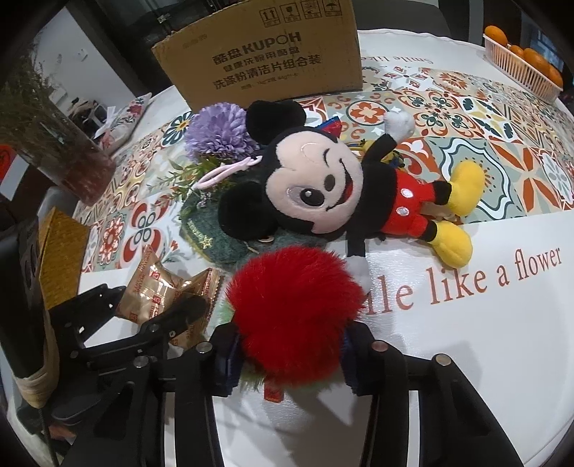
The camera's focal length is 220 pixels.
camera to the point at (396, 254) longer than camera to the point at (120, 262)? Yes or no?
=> no
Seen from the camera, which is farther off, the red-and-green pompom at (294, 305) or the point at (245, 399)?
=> point at (245, 399)
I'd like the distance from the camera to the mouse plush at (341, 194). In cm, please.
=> 11.2
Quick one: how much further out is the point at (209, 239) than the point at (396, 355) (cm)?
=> 7.9
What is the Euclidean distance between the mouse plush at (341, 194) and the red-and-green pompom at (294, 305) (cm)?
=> 6.1
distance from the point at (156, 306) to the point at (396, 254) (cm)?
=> 17.3
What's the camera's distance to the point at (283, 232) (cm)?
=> 14.1
